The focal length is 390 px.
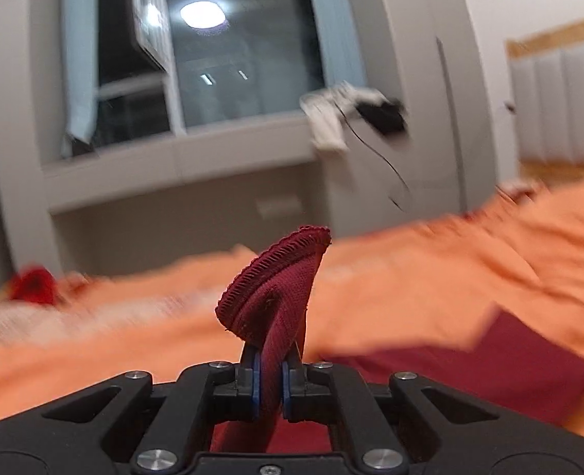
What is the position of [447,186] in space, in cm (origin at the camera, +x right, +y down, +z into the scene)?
(84.1, -28.3, 196.2)

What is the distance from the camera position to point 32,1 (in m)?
1.511

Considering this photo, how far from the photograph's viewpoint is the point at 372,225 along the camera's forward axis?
191.1 cm

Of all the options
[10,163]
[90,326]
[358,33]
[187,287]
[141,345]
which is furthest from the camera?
[358,33]

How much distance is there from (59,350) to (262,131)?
58.20 inches

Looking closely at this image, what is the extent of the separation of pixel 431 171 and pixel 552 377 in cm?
181.1

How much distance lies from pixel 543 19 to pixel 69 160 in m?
2.561

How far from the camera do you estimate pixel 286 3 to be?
251.3 cm

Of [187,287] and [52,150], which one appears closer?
[187,287]

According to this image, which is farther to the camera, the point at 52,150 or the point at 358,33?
the point at 358,33

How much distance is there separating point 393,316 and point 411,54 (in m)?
1.794

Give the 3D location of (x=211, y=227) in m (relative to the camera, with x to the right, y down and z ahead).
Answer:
(-0.498, -0.061, 2.375)

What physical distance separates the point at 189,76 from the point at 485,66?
1931 mm

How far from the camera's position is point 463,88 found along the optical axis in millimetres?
1907

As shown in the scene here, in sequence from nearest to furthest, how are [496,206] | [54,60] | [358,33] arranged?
[496,206]
[54,60]
[358,33]

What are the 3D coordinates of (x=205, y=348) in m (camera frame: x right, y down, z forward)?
(-0.119, 0.153, 0.510)

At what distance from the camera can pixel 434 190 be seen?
6.398 ft

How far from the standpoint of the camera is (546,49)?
3.805 ft

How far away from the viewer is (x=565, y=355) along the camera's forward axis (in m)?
0.284

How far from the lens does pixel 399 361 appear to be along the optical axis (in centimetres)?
37.3

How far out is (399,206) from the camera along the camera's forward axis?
1921 millimetres

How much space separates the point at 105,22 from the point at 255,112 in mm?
1279

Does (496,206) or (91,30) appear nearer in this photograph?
(496,206)
